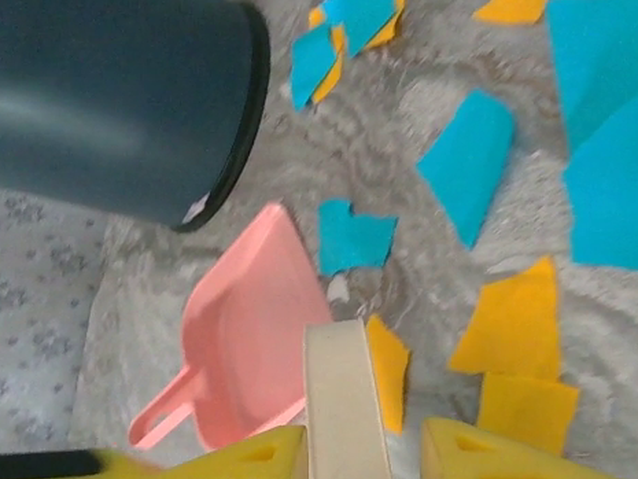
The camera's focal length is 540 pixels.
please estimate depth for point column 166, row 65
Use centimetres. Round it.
41 centimetres
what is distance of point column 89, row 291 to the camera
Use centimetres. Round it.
79 centimetres
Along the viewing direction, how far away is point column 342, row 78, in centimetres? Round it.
37 centimetres
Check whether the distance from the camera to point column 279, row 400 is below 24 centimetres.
No
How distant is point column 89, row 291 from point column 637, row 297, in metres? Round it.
0.75 metres
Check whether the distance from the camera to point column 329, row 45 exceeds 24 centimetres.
Yes
